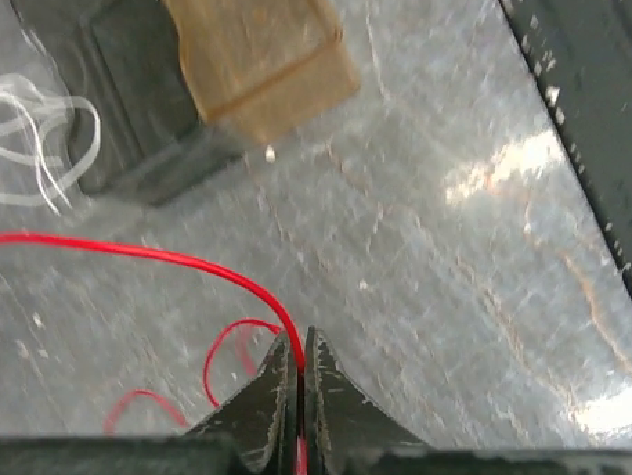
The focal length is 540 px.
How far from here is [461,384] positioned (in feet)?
0.941

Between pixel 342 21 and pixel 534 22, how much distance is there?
0.353ft

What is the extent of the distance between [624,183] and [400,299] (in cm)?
12.7

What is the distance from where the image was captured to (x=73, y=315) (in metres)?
0.365

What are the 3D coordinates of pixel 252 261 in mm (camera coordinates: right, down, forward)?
(-39, 15, 330)

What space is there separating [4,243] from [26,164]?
0.196 ft

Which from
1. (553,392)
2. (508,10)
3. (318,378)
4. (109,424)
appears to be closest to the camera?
(318,378)

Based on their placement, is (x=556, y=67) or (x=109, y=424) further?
(x=109, y=424)

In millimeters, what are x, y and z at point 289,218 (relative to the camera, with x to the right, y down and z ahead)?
(-16, -11, 326)

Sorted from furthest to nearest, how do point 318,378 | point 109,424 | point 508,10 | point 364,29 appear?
point 109,424
point 364,29
point 508,10
point 318,378

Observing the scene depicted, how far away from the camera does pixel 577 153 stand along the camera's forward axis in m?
0.282

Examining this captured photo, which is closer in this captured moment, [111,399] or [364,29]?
[364,29]

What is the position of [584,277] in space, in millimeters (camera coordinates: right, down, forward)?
(136, 21, 275)

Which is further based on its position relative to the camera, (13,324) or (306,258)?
(13,324)

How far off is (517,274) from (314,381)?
0.680 feet

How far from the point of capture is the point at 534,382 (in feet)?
0.906

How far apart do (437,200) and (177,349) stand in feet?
0.602

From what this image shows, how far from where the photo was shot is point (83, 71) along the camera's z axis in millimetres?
381

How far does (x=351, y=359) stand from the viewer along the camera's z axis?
306 mm

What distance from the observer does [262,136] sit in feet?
1.070

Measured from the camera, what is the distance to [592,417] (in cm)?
26.6

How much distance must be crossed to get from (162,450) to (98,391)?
0.359 m

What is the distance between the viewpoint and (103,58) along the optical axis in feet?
1.244
